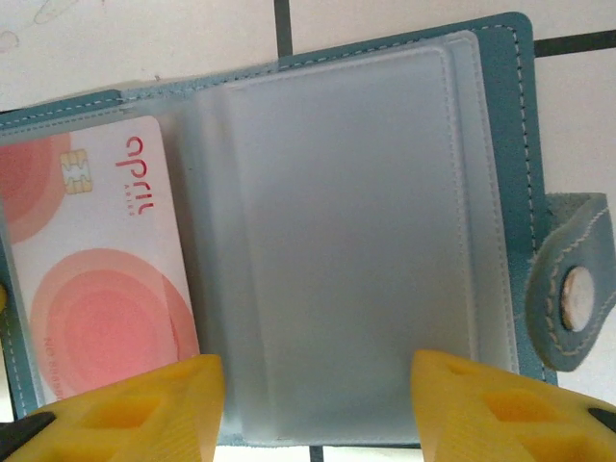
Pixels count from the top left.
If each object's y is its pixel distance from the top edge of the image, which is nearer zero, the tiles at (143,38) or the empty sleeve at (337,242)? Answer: the tiles
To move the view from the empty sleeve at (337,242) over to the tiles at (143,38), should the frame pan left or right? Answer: left
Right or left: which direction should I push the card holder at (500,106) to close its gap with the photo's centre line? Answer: left
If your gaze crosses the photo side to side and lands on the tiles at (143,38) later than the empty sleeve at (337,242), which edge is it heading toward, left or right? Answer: left
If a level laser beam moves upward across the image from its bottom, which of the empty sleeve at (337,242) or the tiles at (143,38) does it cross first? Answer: the empty sleeve
